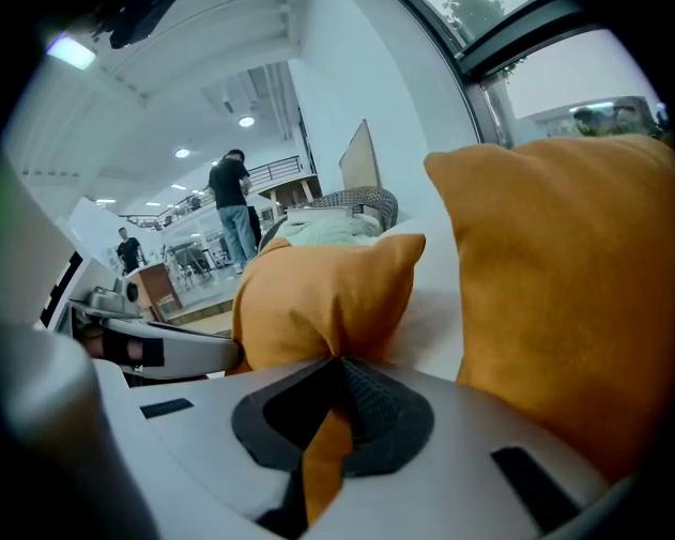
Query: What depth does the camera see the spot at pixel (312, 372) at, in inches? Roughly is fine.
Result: It's about 3 in away.
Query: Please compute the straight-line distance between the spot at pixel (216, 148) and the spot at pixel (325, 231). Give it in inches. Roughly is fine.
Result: 293 in or so.
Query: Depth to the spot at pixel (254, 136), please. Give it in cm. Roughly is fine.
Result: Its depth is about 470 cm.
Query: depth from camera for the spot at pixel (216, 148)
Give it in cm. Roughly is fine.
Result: Looks like 431 cm.
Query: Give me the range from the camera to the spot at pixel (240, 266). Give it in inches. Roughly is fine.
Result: Estimated at 69 in.
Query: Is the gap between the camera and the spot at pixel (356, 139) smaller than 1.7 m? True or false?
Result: True
